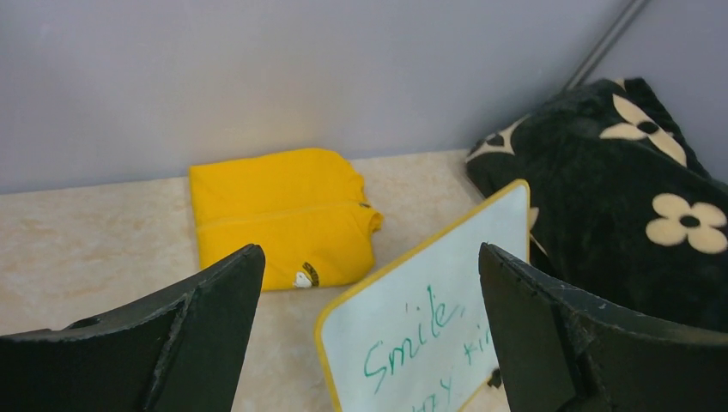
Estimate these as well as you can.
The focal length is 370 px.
### What's the extra depth of the surface at 415,74 beyond the surface at 553,308? In millimeters, please.
585

### How far is the surface at 581,190 from me, looking through this camera? In millimeters, please.
632

### Estimate depth: the surface at 642,142. In millimeters, please.
632

### closest to cam between the surface at 350,45 and the surface at 576,44?
surface at 350,45

### what is distance of the surface at 227,130 to the camera
In millimeters, please.
614

### distance from the surface at 415,74 to the surface at 576,44? In millimeters, please.
381

